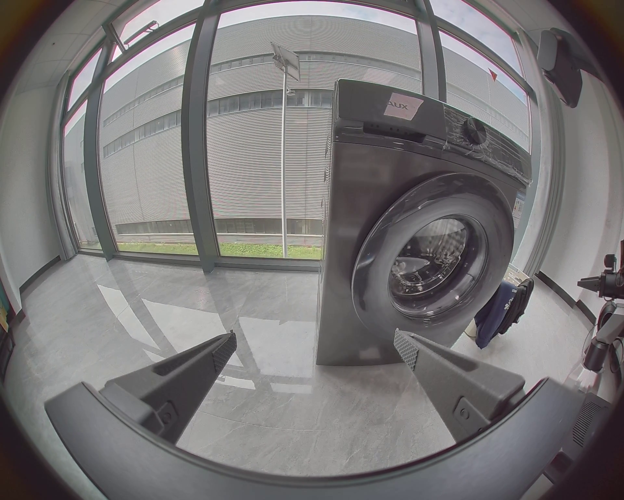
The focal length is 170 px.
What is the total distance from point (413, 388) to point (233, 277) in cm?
117.5

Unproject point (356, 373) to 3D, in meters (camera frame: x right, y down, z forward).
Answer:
(0.171, 0.478, 0.550)

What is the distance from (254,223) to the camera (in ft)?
3.757

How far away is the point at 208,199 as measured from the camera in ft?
3.419

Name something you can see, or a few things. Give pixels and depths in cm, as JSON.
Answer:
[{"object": "machine", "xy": [390, 228], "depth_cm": 29.9}]

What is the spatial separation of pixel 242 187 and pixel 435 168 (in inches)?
42.28

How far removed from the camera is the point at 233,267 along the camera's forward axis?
3.959 feet

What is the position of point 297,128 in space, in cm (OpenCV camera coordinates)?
(-8.2, -72.0, 87.6)

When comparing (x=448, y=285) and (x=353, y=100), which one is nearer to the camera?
(x=353, y=100)

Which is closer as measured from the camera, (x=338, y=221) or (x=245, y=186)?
(x=338, y=221)

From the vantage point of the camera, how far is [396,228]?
0.301 m

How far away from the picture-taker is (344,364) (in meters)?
0.558

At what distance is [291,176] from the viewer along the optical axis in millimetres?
1007

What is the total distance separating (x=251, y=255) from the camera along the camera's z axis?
4.111ft

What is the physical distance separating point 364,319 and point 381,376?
363mm

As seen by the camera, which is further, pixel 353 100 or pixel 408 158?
pixel 408 158

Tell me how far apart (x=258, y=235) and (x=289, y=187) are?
0.408m

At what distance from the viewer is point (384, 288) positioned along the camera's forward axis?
0.369 metres
